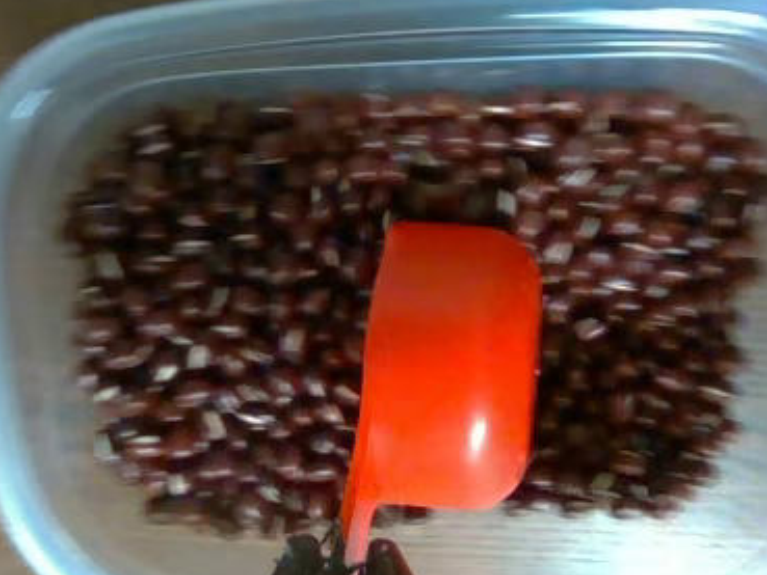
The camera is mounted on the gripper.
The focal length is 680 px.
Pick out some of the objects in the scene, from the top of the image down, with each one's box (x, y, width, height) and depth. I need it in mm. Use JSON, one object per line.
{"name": "dark red bean", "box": [162, 426, 38, 33], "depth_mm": 141}
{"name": "dark red bean", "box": [123, 430, 43, 31], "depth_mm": 141}
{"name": "dark red bean", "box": [272, 444, 31, 38], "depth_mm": 144}
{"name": "dark red bean", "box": [195, 448, 42, 32], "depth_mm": 143}
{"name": "dark red bean", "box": [301, 459, 40, 23], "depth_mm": 144}
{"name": "dark red bean", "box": [306, 486, 31, 35], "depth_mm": 145}
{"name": "dark red bean", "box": [146, 494, 62, 31], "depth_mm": 145}

